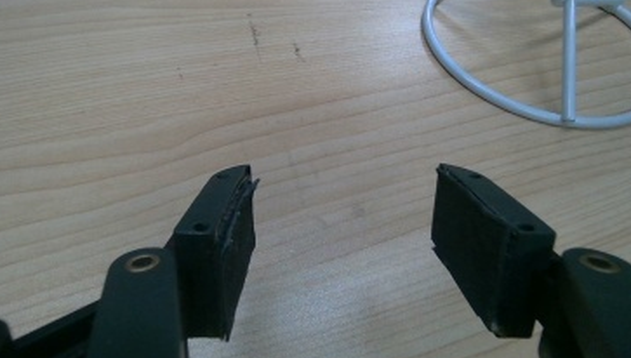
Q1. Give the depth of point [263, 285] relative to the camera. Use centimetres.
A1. 13.9 centimetres

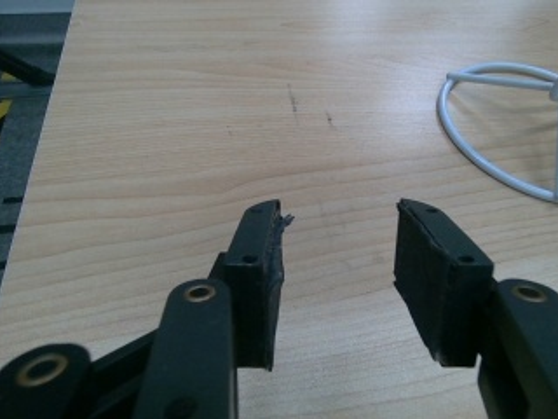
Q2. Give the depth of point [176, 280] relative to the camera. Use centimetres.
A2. 17.3 centimetres

